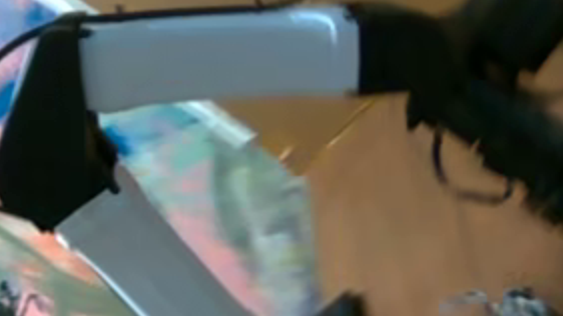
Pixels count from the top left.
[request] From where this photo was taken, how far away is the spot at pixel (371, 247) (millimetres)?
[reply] 803 mm
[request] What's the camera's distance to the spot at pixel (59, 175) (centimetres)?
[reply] 38.3 cm
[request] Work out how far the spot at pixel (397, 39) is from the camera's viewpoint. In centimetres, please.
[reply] 42.2 cm
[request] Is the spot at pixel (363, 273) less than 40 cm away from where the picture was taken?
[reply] No
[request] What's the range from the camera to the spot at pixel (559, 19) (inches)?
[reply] 17.9 in
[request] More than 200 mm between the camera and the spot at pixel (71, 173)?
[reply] Yes
